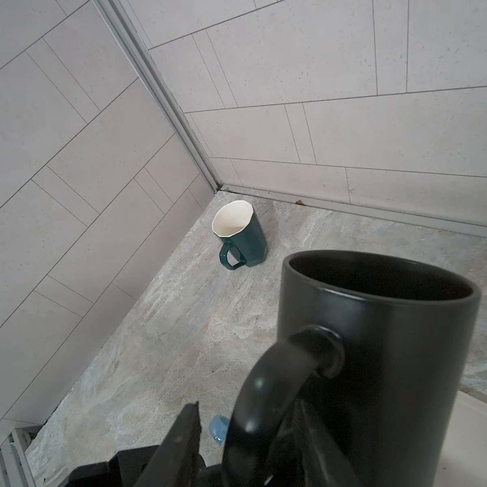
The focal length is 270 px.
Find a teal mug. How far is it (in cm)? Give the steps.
Position in the image: (244, 232)
Opposite edges: (219, 239), (261, 228)
Size in pixels = √((261 - 219)² + (239 - 228)²) = 43 px
Actual size ≈ 7.9 cm
Distance from the camera = focal length × actual size / size in pixels = 270 × 7.9 / 43 = 49.6 cm
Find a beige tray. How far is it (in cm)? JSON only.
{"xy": [485, 457], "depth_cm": 29.0}
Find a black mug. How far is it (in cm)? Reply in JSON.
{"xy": [369, 350], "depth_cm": 8.8}
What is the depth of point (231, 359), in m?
0.48
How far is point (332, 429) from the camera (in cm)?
9.6
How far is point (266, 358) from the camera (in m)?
0.08
